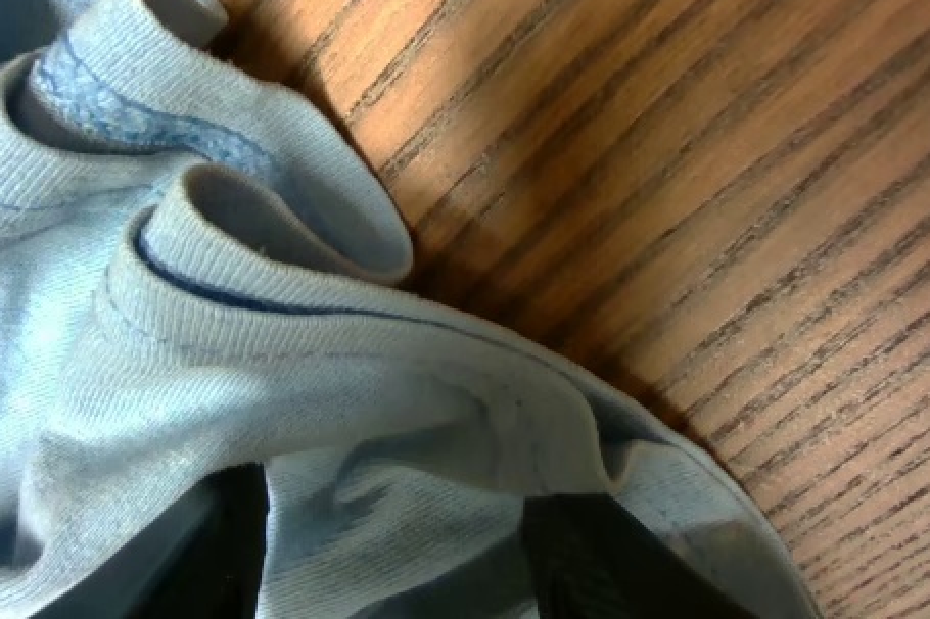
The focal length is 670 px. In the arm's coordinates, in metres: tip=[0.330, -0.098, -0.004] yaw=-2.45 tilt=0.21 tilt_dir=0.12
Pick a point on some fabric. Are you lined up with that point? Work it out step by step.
Fabric: pixel (80, 248)
Spot straight below the gripper: (393, 491)
Offset right in the image ≈ -0.043 m
Offset up in the image ≈ 0.034 m
Image right, in the arm's axes = (cos(yaw), sin(yaw)) = (cos(-2.45), sin(-2.45)) = (-0.770, -0.638)
Image up, in the arm's axes = (-sin(yaw), cos(yaw)) = (0.638, -0.770)
Move = offset right × image right + offset up × image up = -0.043 × (-0.770, -0.638) + 0.034 × (0.638, -0.770) = (0.055, 0.001) m
Target = tip + move = (0.330, -0.098) + (0.055, 0.001) = (0.385, -0.097) m
Length of the move = √(0.055² + 0.001²) = 0.055 m
Lined up (within 0.02 m)? 0.055 ≥ 0.02, so no
